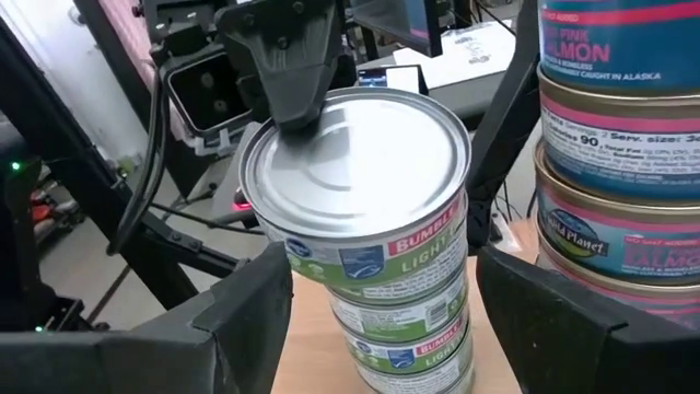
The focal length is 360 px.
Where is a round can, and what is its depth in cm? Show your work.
Location: (358, 198)
Edges: (267, 232), (467, 136)
Span in the image = √((467 − 267)² + (232 − 136)²) = 222 px
Actual span ≈ 8.3 cm
Distance from the camera = focal length × actual span / span in the image = 360 × 8.3 / 222 = 13.5 cm
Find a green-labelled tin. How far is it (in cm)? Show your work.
Location: (401, 323)
Edges: (343, 323), (465, 297)
Span in the image = √((465 − 343)² + (323 − 297)²) = 125 px
Actual span ≈ 6.6 cm
Distance from the camera = focal length × actual span / span in the image = 360 × 6.6 / 125 = 19.0 cm
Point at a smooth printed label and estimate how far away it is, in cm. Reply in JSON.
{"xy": [626, 247], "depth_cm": 14.0}
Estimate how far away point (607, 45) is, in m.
0.11
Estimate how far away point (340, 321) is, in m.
0.20
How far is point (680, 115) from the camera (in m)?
0.11
